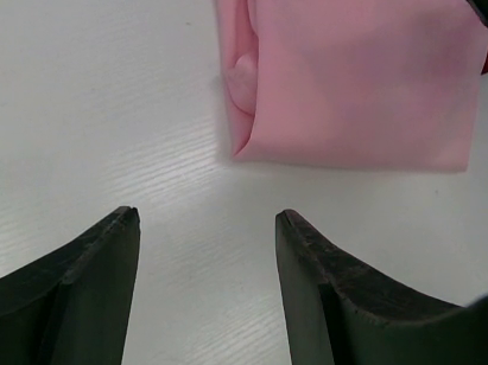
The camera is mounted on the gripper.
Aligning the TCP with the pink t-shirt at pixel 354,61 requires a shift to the right.
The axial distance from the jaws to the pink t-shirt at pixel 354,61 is 22 cm.
